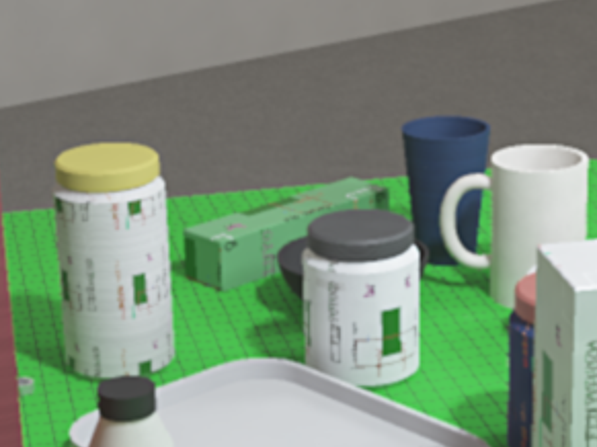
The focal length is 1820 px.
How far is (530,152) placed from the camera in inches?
52.21

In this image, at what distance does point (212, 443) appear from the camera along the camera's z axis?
3.598 ft

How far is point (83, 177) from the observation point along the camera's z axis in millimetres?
1152

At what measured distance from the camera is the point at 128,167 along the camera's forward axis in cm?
115.7

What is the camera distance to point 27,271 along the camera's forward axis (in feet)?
4.62

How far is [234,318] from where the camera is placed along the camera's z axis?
1.30 meters

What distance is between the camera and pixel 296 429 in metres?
1.11

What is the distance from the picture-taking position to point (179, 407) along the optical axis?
1.15m
